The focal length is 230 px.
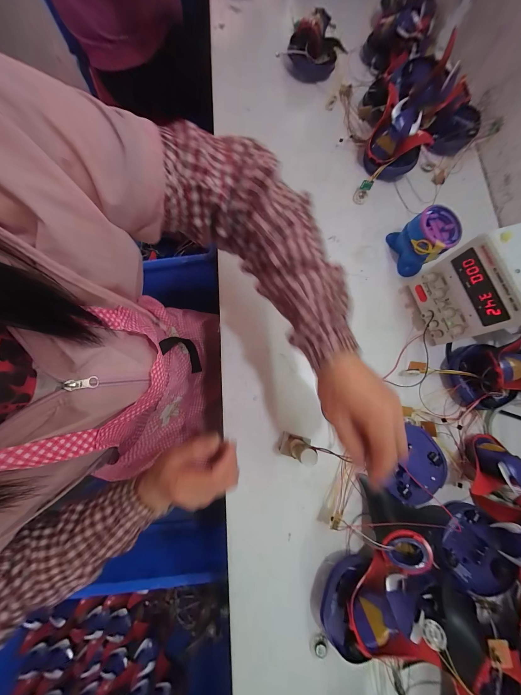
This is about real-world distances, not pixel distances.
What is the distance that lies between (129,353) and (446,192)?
722mm

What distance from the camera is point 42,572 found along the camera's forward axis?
26.0cm

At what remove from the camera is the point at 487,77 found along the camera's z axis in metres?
0.529

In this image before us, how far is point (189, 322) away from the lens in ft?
1.901

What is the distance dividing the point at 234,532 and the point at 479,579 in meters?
0.361

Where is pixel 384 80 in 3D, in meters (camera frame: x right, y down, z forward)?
(0.258, -0.554, 0.487)

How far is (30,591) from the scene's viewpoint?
252 mm

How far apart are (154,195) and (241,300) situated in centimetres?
22.9

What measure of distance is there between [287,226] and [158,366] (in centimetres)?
20.5

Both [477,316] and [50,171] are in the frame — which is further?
[477,316]

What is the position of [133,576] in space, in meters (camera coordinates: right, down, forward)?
(-0.246, 0.444, 0.456)

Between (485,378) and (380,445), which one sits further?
(485,378)

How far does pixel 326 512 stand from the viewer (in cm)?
36.1

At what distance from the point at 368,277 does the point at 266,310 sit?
213 millimetres

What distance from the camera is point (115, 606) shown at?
55.6cm

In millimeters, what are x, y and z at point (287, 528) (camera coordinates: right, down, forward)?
(41, 274, 356)

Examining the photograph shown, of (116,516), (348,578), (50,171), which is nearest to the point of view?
(50,171)

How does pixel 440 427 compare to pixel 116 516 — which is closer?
pixel 116 516

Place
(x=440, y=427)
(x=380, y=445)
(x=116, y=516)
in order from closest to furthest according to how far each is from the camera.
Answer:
(x=380, y=445), (x=116, y=516), (x=440, y=427)

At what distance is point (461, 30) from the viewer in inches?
21.24

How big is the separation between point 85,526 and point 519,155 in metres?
0.943

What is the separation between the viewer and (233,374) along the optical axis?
1.305ft

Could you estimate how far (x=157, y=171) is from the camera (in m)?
0.196
